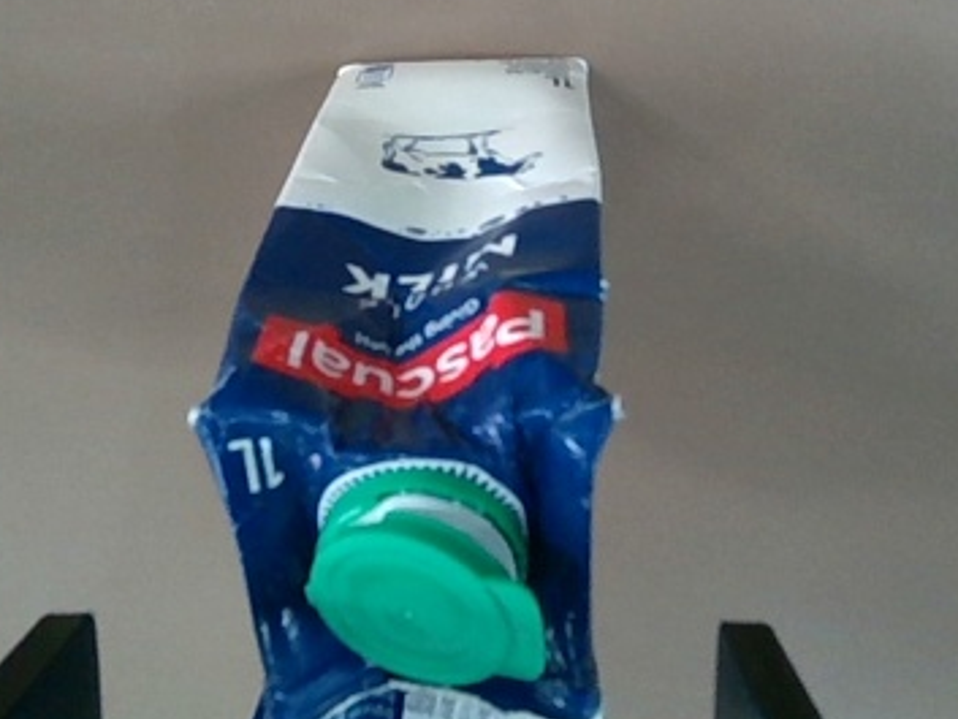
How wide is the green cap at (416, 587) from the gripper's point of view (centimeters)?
2.9
